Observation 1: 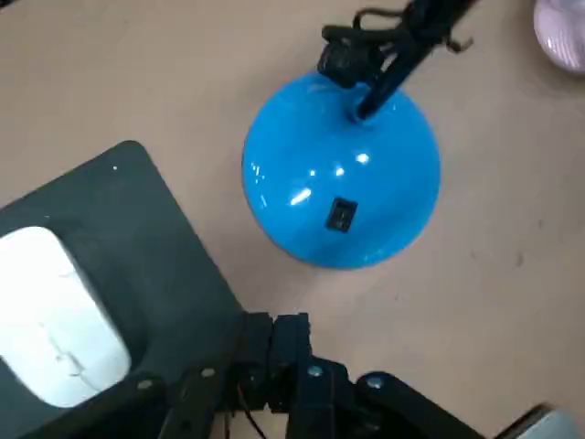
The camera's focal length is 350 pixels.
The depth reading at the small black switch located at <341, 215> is 0.21 meters.
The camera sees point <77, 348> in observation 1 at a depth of 0.20 meters.
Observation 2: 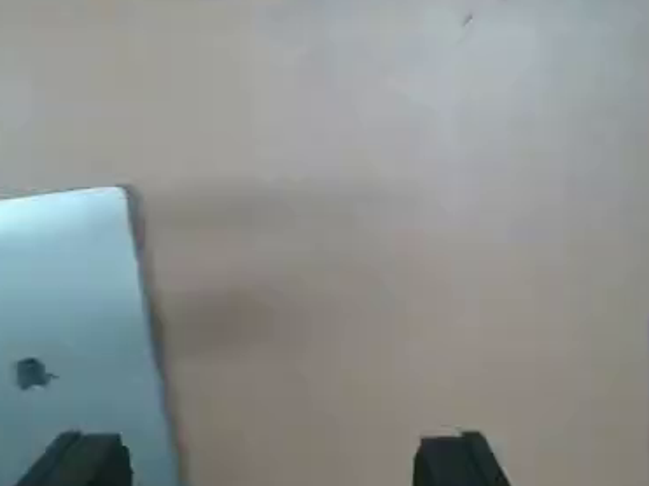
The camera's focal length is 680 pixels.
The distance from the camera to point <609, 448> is 0.61 meters.
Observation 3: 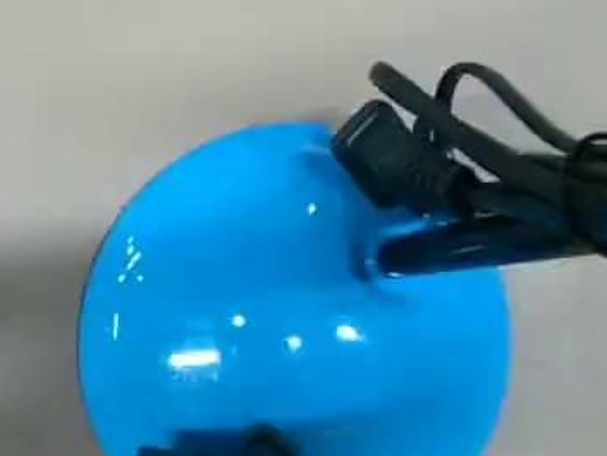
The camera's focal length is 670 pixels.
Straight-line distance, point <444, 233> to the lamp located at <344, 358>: 0.07 meters.
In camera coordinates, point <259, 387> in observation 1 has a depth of 0.11 meters.
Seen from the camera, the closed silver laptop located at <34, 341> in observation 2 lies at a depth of 0.58 meters.
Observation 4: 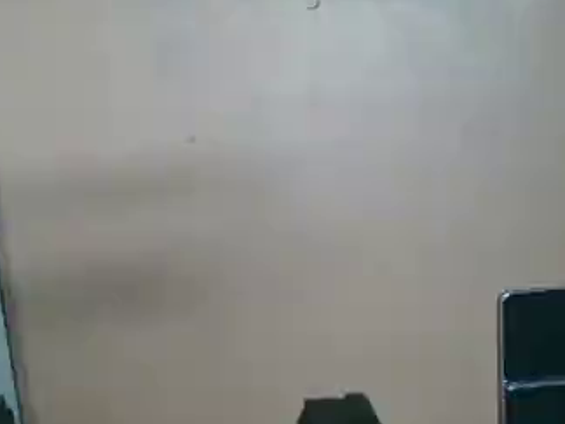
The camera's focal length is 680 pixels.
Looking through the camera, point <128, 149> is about 0.56 meters away.
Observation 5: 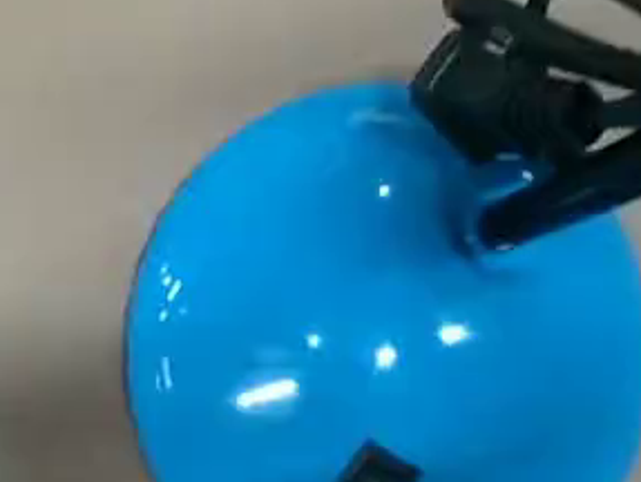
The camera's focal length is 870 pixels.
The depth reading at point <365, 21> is 0.24 meters.
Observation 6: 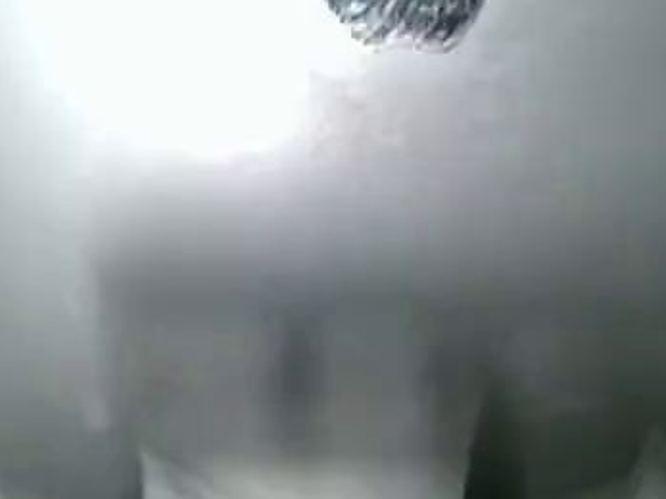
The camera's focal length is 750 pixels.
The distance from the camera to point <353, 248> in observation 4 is 0.60 meters.
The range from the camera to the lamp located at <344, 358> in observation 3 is 0.21 meters.
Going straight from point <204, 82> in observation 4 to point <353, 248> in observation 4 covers 0.19 meters.
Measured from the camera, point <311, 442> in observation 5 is 0.21 meters away.
